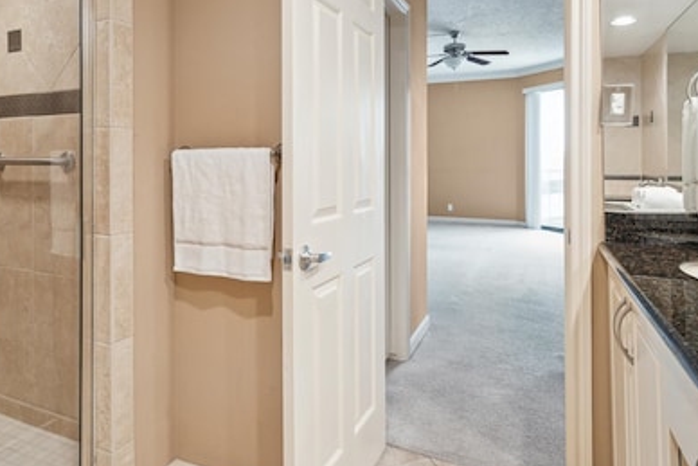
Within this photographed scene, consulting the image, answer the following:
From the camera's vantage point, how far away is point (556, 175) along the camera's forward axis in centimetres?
866

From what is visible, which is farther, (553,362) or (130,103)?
(553,362)

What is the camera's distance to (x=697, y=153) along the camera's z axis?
164 cm

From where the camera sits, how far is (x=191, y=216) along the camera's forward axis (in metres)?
1.64

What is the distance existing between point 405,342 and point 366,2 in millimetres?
2122

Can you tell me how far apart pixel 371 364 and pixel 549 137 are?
7.72 metres

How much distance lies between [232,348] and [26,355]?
92 centimetres

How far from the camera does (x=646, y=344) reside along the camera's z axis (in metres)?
1.20

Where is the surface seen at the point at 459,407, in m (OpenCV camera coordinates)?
(0.56, 0.87, 2.57)

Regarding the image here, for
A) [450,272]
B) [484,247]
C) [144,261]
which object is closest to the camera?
[144,261]

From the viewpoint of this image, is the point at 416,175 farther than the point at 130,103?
Yes

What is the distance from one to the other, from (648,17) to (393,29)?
1507mm

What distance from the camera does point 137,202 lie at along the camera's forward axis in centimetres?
160

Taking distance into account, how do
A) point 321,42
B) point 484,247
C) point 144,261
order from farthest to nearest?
point 484,247
point 144,261
point 321,42

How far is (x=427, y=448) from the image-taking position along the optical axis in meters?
2.21

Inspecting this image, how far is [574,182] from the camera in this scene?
179cm

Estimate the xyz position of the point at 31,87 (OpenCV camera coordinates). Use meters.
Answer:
(-1.25, -0.58, 1.72)

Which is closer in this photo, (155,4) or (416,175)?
(155,4)

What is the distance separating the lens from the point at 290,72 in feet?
3.99

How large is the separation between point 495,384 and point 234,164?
207cm

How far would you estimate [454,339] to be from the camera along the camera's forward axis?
3522mm

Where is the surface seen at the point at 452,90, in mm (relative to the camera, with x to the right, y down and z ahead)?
(2026, -2843, 9082)

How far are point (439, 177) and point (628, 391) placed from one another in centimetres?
828
